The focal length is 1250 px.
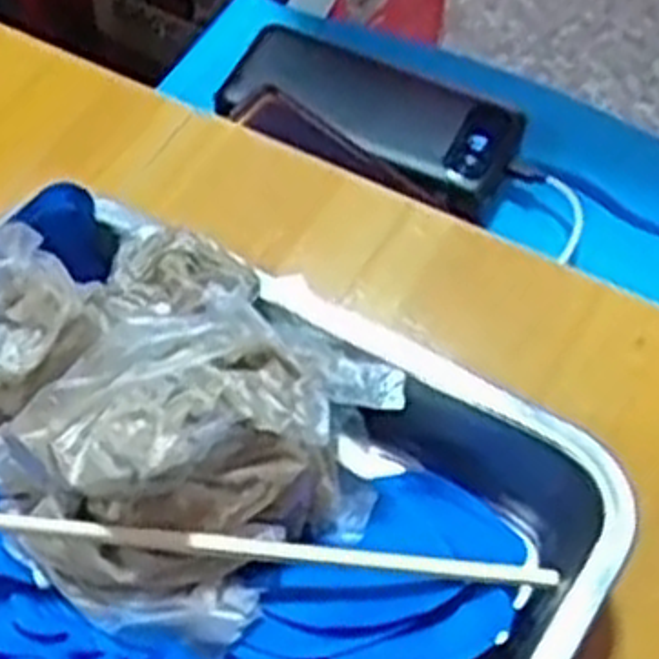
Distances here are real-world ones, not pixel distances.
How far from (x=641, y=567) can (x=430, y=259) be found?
17.6cm

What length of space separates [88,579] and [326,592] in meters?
0.080

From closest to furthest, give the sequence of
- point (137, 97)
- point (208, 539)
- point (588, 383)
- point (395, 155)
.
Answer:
point (208, 539) → point (588, 383) → point (137, 97) → point (395, 155)

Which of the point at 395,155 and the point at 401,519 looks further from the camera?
the point at 395,155

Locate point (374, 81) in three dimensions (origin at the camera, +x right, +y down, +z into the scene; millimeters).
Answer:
(27, -153, 796)

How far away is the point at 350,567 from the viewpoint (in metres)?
0.417

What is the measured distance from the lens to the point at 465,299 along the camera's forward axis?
563mm

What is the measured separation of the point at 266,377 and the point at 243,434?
2.8 centimetres

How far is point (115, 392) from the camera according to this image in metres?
0.418

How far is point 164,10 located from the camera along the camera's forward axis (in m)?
1.441

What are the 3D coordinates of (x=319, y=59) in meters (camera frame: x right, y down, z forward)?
(-0.007, -0.167, 0.798)

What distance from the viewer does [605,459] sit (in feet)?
1.450

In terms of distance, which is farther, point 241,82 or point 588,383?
point 241,82

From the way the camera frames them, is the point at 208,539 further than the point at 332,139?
No

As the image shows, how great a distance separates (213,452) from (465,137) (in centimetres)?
39.6

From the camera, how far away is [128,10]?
4.922 feet

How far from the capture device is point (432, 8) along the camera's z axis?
1678 millimetres

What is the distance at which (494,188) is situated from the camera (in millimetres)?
738

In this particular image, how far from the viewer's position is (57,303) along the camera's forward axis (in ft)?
1.465

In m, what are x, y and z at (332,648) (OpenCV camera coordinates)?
(0.001, 0.105, 0.406)

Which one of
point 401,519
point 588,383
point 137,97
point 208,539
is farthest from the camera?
point 137,97

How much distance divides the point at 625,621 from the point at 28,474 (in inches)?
8.61

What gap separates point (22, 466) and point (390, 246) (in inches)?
8.89
